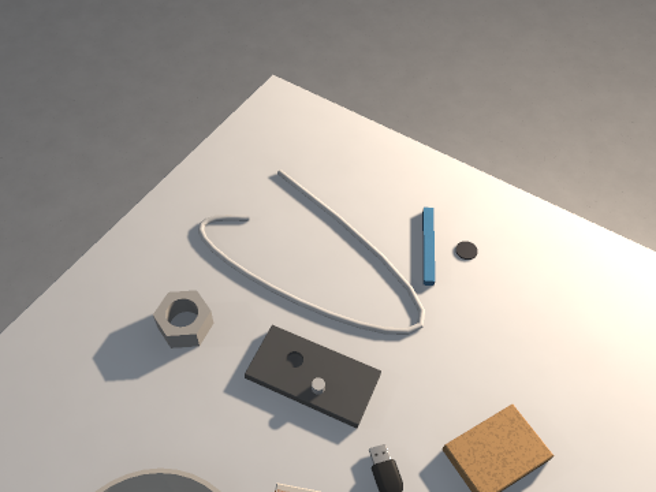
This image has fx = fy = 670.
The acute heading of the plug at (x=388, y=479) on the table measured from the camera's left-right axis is 73°.
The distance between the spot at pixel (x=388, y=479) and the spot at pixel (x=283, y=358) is 11 cm.
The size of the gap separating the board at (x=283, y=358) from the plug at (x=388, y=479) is 2 cm.
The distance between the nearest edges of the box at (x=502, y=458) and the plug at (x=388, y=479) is 4 cm.
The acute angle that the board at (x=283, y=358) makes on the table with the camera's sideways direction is 24°.
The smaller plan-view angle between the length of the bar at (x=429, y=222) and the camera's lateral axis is 86°.
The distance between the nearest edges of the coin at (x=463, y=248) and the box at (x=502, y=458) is 13 cm.
